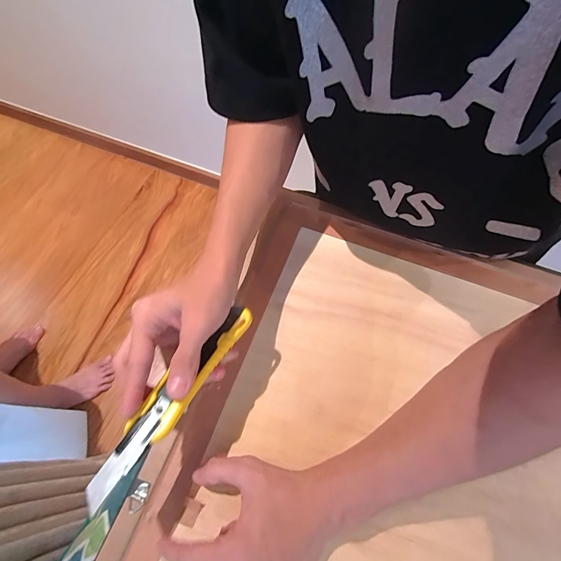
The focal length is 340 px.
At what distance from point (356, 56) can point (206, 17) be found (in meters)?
0.14

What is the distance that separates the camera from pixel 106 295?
4.001ft

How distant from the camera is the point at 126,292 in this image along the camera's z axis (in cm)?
123.3

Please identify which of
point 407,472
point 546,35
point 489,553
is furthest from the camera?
point 489,553

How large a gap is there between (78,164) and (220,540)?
1650 mm

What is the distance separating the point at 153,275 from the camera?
1256 mm

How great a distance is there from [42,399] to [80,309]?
355mm

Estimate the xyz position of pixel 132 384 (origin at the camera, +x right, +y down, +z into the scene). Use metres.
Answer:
(-0.110, 0.077, 0.254)

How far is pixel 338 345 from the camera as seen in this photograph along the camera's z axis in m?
0.37

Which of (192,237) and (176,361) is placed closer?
(176,361)

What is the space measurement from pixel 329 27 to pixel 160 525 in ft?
1.32

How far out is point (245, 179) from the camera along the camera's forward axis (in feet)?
1.05

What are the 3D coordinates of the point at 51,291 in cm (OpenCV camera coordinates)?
(-81.6, 4.0, 121.5)

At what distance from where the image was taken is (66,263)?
126.6 centimetres

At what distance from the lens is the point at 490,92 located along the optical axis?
0.19m

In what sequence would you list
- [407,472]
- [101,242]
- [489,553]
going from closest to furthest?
[407,472] < [489,553] < [101,242]

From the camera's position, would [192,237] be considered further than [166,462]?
Yes

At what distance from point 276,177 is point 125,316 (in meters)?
1.01

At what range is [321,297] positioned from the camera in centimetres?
39.1

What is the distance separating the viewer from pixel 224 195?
31.6 centimetres

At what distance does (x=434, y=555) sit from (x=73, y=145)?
184.1 centimetres

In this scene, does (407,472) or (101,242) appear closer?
(407,472)

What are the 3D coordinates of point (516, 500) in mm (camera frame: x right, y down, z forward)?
(214, 200, 310)
